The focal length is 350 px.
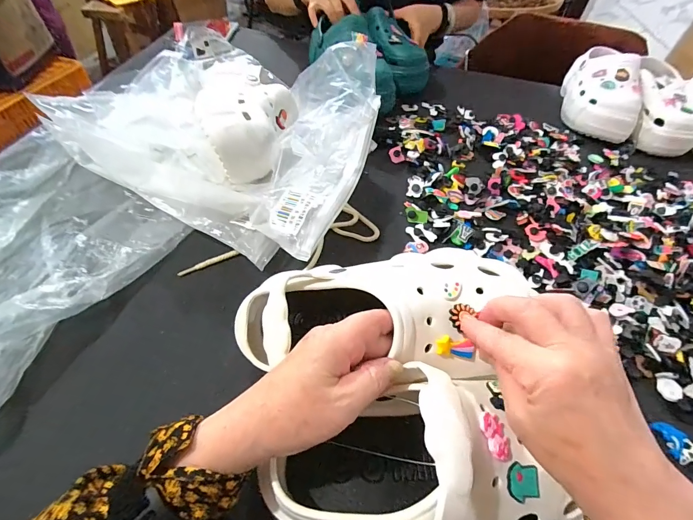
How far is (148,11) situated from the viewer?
1760 millimetres

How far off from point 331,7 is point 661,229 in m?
0.681

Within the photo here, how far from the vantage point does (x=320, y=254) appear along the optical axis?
1.449ft

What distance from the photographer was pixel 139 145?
0.435 metres

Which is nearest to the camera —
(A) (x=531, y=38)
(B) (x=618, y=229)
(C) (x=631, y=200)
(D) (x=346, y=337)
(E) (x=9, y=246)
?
(D) (x=346, y=337)

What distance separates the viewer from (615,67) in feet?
2.183

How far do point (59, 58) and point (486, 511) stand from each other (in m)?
1.970

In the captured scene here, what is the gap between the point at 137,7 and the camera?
170.4 centimetres

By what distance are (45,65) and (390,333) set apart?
178.7cm

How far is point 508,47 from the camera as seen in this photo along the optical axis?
4.094 feet

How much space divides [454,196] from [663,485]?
0.408 m

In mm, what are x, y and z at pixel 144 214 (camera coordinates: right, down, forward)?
(-263, -59, 458)

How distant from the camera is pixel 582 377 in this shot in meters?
0.192

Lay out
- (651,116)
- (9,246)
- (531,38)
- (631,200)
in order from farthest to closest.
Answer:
1. (531,38)
2. (651,116)
3. (631,200)
4. (9,246)

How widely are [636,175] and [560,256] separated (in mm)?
281

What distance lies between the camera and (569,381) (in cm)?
19.2

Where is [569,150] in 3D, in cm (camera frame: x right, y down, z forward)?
(40.3, -19.8, 63.8)

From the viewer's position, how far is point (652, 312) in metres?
0.408

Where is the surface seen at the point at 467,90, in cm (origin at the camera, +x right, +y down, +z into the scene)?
(26.0, -36.2, 75.4)

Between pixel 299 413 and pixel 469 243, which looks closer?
pixel 299 413

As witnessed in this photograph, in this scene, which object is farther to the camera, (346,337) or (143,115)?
(143,115)

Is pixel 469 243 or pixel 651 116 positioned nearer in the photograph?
pixel 469 243

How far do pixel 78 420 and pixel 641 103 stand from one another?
3.108ft
